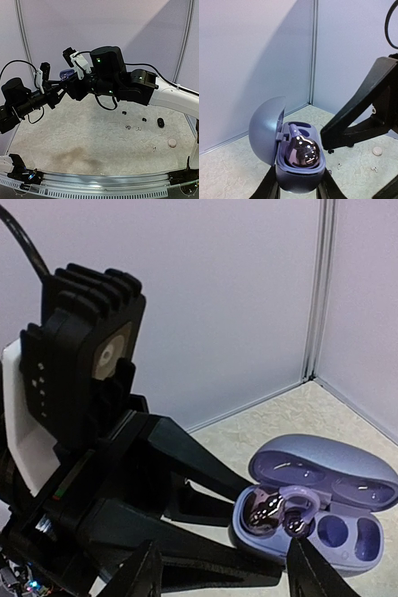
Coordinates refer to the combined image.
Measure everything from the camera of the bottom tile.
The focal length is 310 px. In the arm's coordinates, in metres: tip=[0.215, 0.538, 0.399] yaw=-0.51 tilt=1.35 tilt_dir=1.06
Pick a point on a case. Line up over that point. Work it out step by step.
Case: at (353, 533)
Where the gripper would land: (225, 564)
Error right in the picture ~ 0.046 m
Error up in the picture ~ 0.002 m
Picture right, in the arm's axes = (cos(yaw), sin(yaw)) = (cos(-0.51), sin(-0.51)) = (0.873, -0.488)
Picture up, in the arm's axes = (-sin(yaw), cos(yaw)) = (0.488, 0.873)
Move = error right * picture right + error up * picture up = 0.046 * (0.873, -0.488) + 0.002 * (0.488, 0.873) = (0.041, -0.021) m
Goal = tip + move = (0.215, 0.538) + (0.041, -0.021) = (0.256, 0.517) m
Length of the move = sqrt(0.041**2 + (-0.021)**2) = 0.046 m
Lined up before the move (within 0.02 m)? 0.046 >= 0.02, so no
